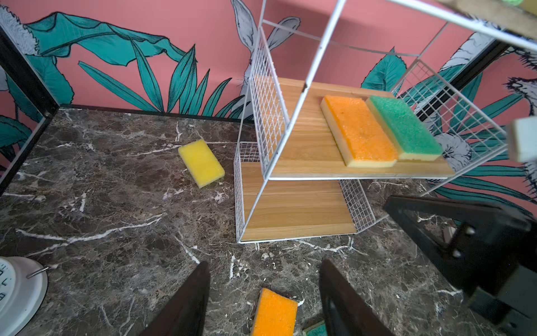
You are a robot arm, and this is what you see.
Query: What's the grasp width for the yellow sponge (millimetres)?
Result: 70 millimeters
